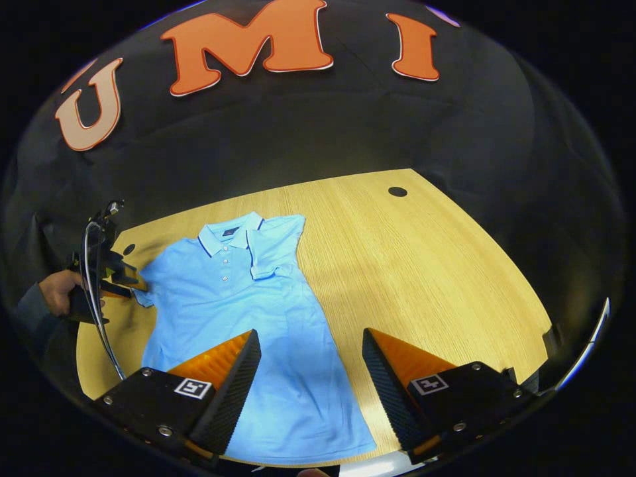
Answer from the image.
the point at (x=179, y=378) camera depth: 0.060 m
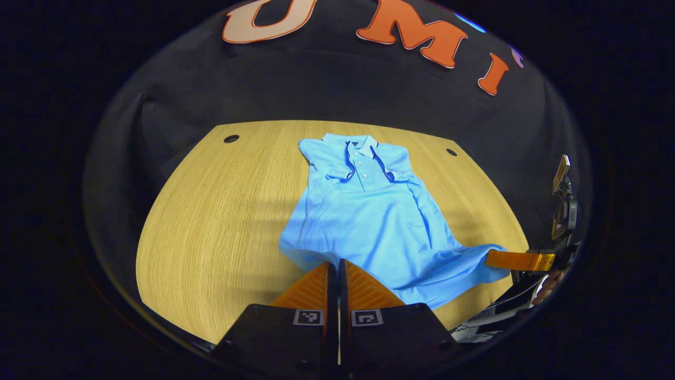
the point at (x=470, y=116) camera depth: 0.525 m
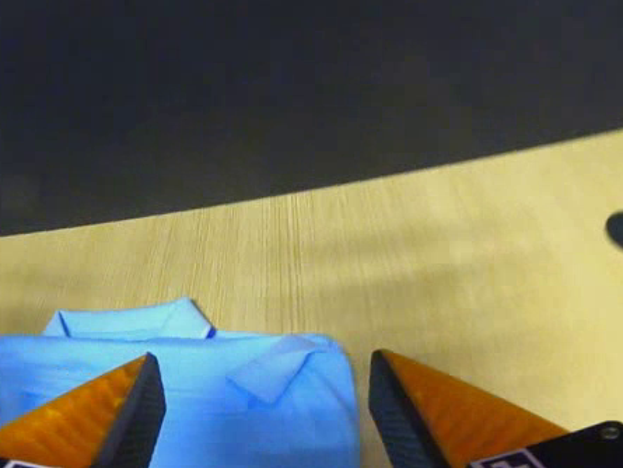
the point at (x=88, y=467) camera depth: 0.082 m
